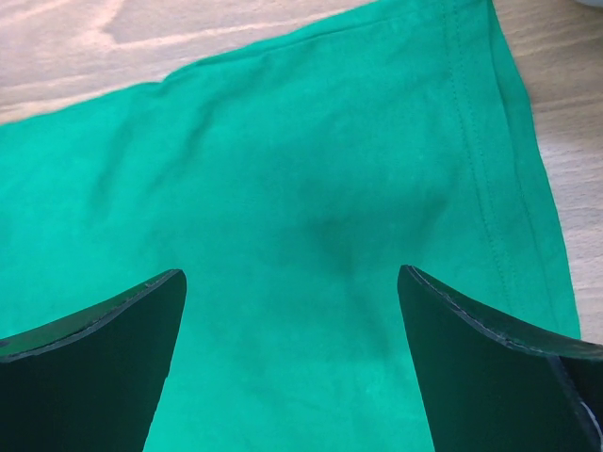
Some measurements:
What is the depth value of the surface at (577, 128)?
18.2 cm.

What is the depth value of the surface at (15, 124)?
23.2 cm.

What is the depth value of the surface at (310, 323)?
22.7 cm.

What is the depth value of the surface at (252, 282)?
22.8 cm.

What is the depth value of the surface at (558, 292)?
19.9 cm.

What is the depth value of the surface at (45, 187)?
23.6 cm.

